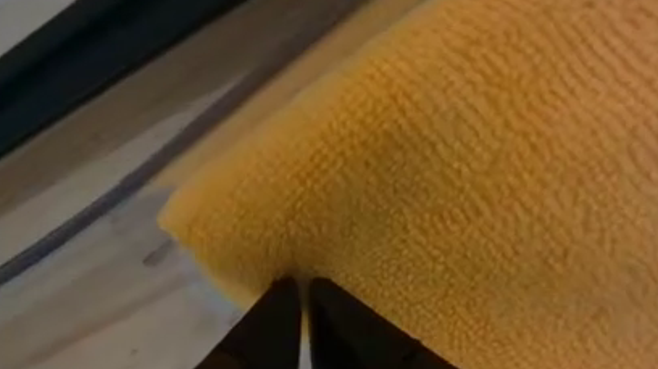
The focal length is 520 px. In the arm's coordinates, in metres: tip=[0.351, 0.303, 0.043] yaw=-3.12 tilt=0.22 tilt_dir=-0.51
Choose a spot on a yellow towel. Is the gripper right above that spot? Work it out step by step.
Yellow towel: pixel (515, 174)
Spot straight below the gripper: (321, 273)
Error right in the image: about 0.045 m
Error up in the image: about 0.026 m
Image right, in the arm's axes = (cos(yaw), sin(yaw)) = (cos(-3.12), sin(-3.12)) = (-1.000, -0.022)
Image up, in the arm's axes = (-sin(yaw), cos(yaw)) = (0.022, -1.000)
Move = error right * image right + error up * image up = 0.045 * (-1.000, -0.022) + 0.026 * (0.022, -1.000) = (-0.044, -0.027) m
Goal = tip + move = (0.351, 0.303) + (-0.044, -0.027) = (0.307, 0.276) m
Distance to move = sqrt((-0.044)^2 + (-0.027)^2) = 0.052 m
Lined up (within 0.02 m)? 0.052 >= 0.02, so no
